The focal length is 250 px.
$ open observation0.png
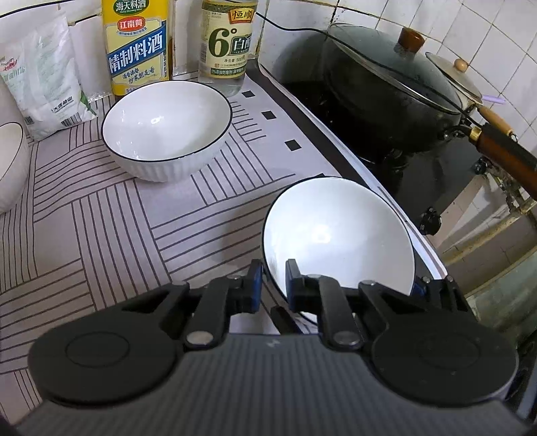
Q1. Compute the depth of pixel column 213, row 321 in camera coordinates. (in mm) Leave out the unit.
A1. 67

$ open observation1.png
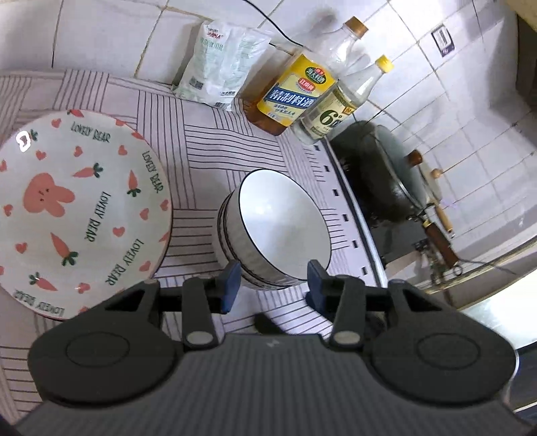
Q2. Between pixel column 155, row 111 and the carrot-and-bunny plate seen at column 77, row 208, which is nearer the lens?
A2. carrot-and-bunny plate seen at column 77, row 208

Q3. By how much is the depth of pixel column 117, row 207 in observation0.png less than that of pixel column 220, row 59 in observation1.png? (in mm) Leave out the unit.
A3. 106

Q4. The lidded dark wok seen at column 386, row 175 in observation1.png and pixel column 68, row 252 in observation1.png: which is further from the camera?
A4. lidded dark wok seen at column 386, row 175 in observation1.png

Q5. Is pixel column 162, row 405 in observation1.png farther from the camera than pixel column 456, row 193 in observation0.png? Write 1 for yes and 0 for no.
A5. 0

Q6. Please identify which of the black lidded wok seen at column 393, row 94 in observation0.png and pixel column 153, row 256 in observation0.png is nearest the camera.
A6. pixel column 153, row 256 in observation0.png

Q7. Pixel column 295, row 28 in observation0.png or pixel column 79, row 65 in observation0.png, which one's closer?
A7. pixel column 79, row 65 in observation0.png

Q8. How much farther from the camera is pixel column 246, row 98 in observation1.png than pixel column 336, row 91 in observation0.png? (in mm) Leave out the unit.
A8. 132

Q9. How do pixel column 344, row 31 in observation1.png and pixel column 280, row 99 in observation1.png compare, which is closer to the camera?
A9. pixel column 344, row 31 in observation1.png

